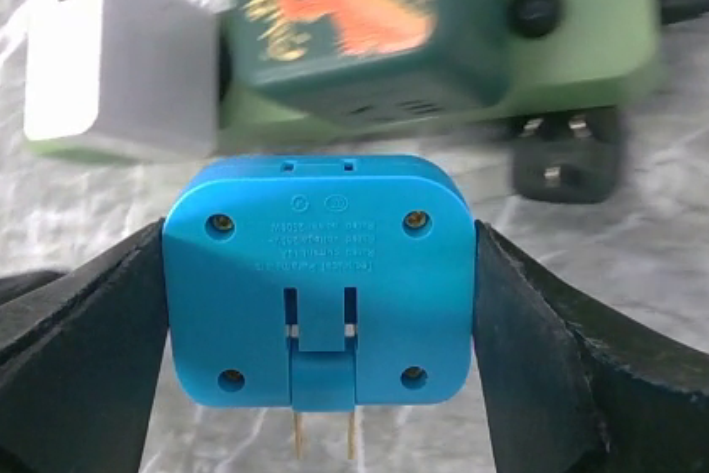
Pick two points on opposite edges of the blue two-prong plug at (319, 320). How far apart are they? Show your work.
True span: about 5.7 cm
Edges: (319, 157), (319, 411)
Apparent span = 411 - 157 = 254 px
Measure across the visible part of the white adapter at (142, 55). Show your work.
True span: about 6.1 cm
Edges: (28, 52), (217, 57)
Apparent span = sqrt((217 - 28)^2 + (57 - 52)^2) = 189 px
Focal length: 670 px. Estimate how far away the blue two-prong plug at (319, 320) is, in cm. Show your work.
Distance = focal length * true span / apparent span = 670 * 5.7 / 254 = 15.0 cm
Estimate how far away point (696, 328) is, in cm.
21.4
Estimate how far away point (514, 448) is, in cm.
10.6
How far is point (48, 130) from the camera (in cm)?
19.1
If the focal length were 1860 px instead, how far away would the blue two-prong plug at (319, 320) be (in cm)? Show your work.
Distance = focal length * true span / apparent span = 1860 * 5.7 / 254 = 41.7 cm
